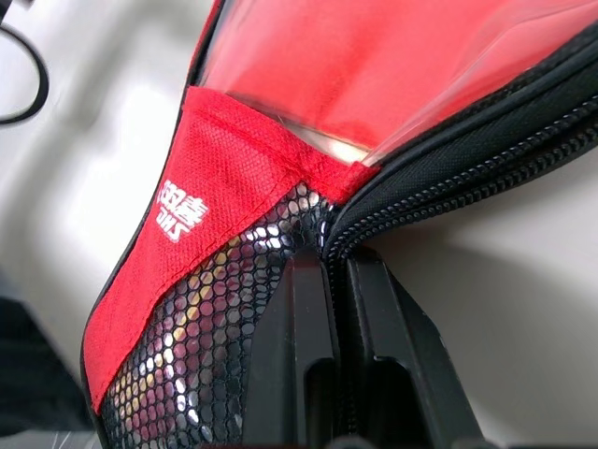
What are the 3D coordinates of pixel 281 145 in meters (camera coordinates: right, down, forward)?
(-0.004, -0.022, 0.103)

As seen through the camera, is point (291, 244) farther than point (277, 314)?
Yes

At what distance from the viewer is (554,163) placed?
6.6 centimetres

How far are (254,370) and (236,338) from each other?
39 mm

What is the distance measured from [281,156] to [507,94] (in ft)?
0.184

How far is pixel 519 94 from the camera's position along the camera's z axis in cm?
6.3

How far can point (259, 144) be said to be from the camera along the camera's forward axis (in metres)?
0.107

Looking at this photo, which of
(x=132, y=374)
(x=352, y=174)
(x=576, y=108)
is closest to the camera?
(x=576, y=108)

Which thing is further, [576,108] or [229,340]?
[229,340]

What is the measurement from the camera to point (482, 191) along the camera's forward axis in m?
0.071

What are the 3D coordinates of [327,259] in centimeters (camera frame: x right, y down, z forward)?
(0.8, 0.8, 8.4)

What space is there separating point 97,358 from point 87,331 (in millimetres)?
17

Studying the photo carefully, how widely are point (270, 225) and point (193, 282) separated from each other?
0.097ft

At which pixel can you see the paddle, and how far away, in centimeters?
(201, 350), 10.3 centimeters

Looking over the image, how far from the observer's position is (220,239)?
107 mm

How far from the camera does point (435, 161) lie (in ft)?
0.231

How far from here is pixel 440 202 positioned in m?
0.073

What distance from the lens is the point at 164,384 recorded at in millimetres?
110
